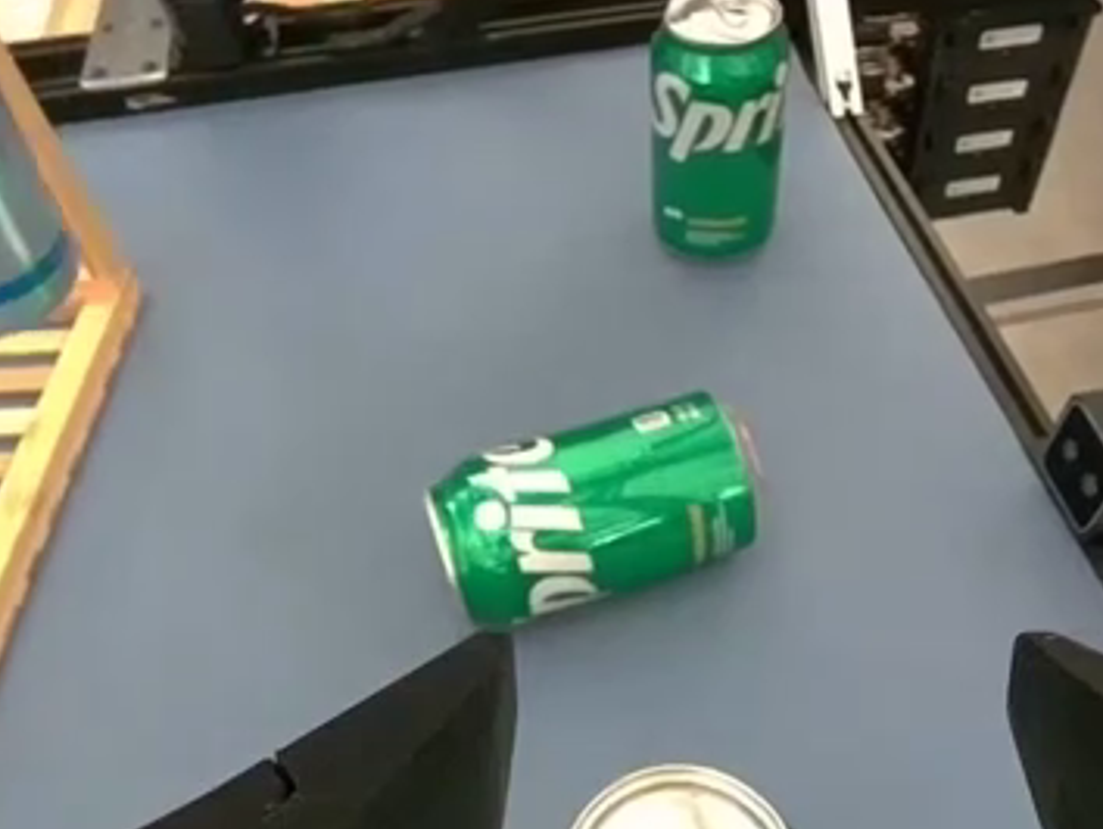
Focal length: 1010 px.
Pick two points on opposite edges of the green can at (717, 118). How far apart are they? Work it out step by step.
Actual span ≈ 6.0 cm
Endpoints: (655, 118), (780, 118)
Span in pixels = 780 - 655 = 125 px
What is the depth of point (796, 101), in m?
0.657
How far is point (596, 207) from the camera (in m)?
0.584
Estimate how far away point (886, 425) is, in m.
0.481
